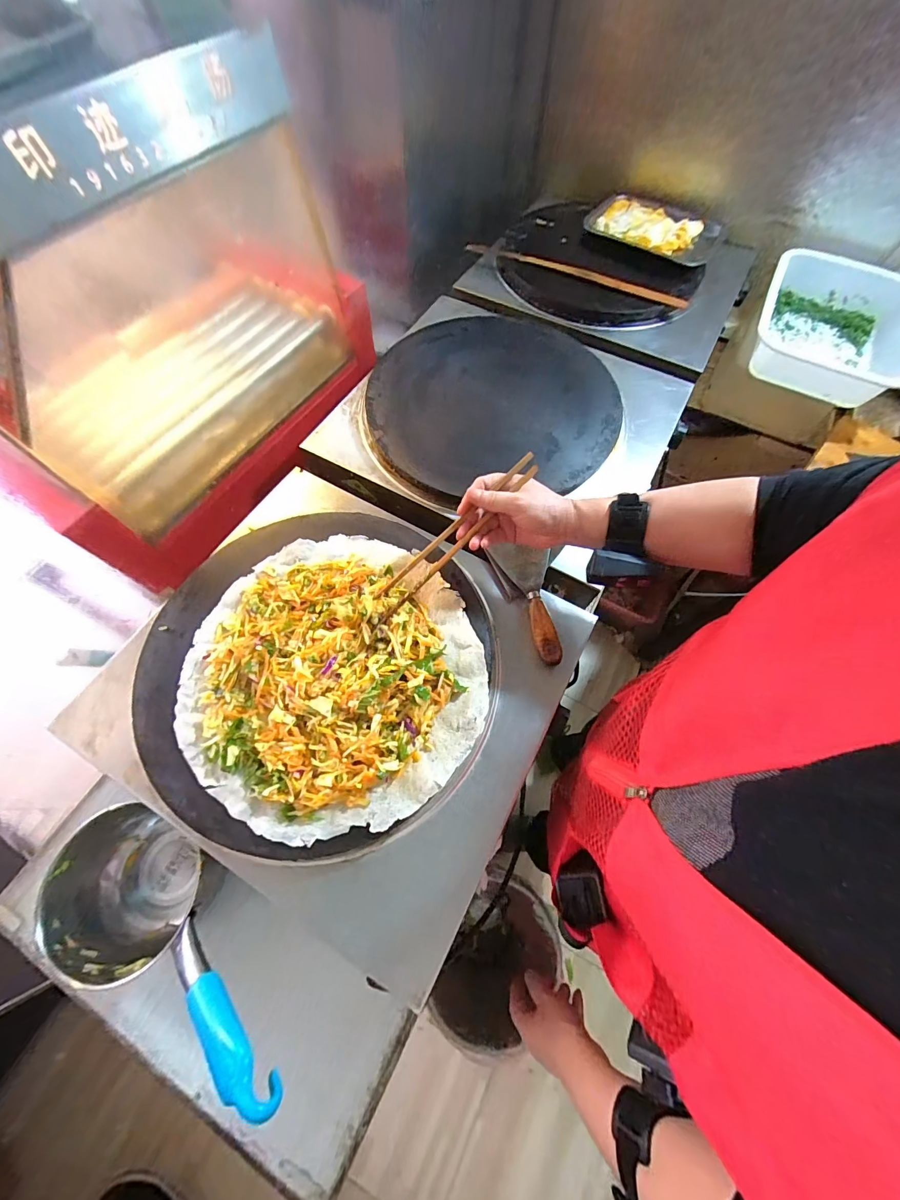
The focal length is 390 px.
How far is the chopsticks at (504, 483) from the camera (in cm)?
44.8
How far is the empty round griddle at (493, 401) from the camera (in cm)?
62.3
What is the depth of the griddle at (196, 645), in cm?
44.7
